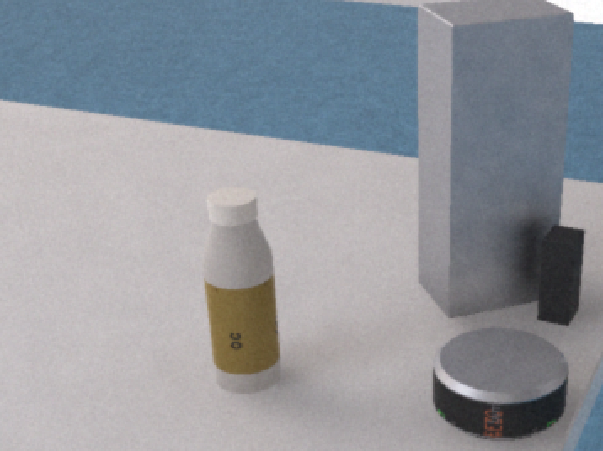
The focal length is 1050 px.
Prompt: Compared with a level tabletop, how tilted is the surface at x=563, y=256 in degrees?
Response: 90

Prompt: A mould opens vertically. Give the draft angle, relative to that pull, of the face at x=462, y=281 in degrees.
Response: 0

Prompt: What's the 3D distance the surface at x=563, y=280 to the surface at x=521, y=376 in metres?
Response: 0.13

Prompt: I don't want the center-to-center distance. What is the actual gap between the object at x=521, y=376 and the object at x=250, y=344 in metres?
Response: 0.11

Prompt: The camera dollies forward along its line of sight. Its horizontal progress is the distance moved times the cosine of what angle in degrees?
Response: 25

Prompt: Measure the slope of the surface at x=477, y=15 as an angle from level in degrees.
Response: 2

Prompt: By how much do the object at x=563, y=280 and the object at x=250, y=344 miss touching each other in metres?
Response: 0.19

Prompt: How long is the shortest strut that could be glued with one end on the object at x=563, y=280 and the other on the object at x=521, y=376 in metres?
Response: 0.07

